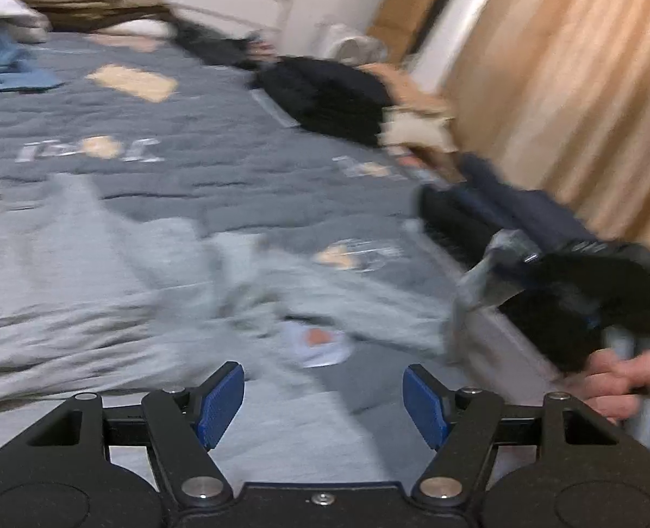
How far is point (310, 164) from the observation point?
0.69m

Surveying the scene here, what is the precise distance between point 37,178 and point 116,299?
223 millimetres

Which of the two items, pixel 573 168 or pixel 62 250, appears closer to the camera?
pixel 62 250

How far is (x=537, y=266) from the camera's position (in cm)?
27.0

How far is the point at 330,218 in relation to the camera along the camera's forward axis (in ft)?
1.79

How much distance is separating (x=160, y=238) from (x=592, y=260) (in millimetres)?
336

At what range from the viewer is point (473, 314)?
12.69 inches

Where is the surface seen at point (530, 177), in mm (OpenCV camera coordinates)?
(778, -330, 1383)

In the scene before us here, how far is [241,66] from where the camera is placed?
120.3 centimetres

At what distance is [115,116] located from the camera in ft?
1.87

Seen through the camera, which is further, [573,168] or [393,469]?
[573,168]

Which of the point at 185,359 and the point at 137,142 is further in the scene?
the point at 137,142

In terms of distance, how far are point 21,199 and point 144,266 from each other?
0.16 meters

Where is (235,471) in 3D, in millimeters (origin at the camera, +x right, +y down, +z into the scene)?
(-51, 119, 208)

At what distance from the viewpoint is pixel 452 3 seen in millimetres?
1642

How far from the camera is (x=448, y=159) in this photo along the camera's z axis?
1651mm

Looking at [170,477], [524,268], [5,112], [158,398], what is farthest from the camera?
[5,112]

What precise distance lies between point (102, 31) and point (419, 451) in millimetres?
1465

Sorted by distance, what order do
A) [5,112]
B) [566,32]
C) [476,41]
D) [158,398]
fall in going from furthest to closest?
[476,41] → [566,32] → [5,112] → [158,398]

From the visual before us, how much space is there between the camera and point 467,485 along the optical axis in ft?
0.20

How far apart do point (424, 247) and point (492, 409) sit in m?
0.50

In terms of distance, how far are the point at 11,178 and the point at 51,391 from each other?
0.931ft

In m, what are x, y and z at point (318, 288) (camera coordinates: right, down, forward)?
(-0.006, 0.023, 0.382)
